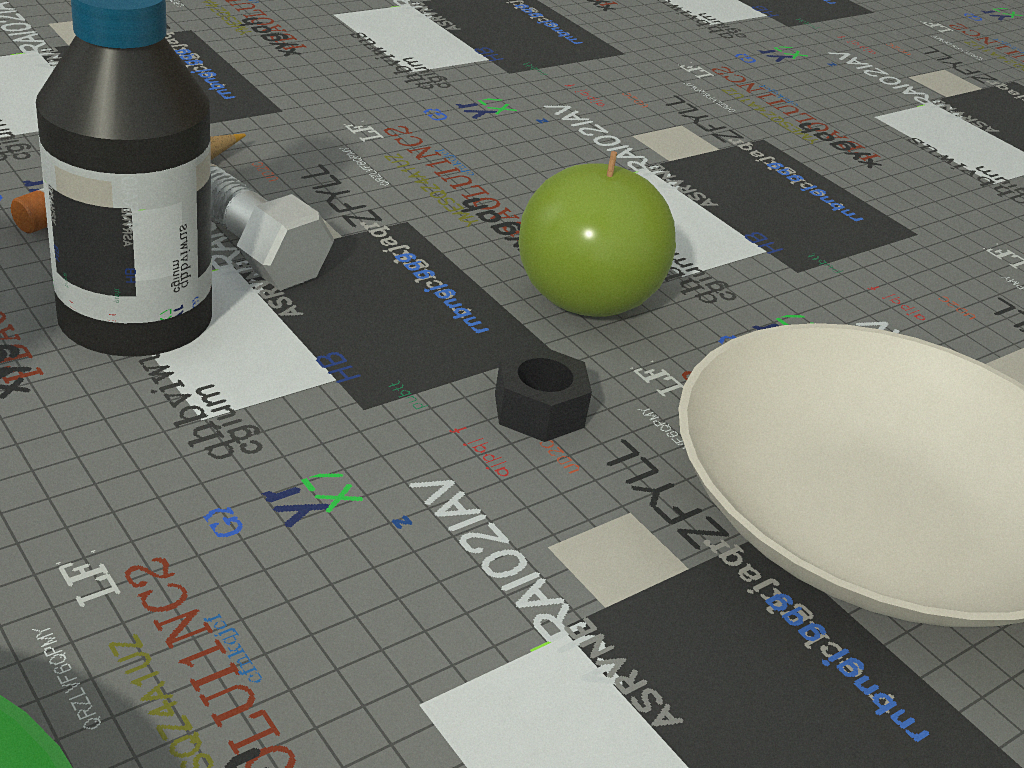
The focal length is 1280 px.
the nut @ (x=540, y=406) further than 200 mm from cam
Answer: Yes.
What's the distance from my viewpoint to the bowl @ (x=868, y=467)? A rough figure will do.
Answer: Around 470 mm.
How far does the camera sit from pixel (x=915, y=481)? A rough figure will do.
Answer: Around 467 mm.
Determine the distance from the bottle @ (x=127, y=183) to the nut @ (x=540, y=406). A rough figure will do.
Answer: Around 161 mm.
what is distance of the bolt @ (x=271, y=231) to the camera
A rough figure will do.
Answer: Around 504 mm.
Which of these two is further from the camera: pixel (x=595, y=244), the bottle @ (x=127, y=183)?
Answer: Pixel (x=595, y=244).
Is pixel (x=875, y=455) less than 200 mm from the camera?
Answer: No.
